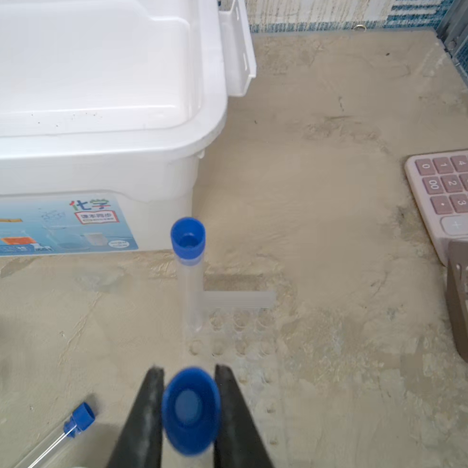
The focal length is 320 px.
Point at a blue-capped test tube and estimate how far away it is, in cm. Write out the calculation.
Pixel: (191, 425)
Edges: (163, 412), (220, 412)
Apparent size = 220 - 163 = 57 px
True size ≈ 1.3 cm
Distance = focal length * true size / apparent size = 320 * 1.3 / 57 = 7.3 cm
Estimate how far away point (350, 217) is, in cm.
32.6
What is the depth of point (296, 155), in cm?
36.6
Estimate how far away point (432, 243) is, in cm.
31.0
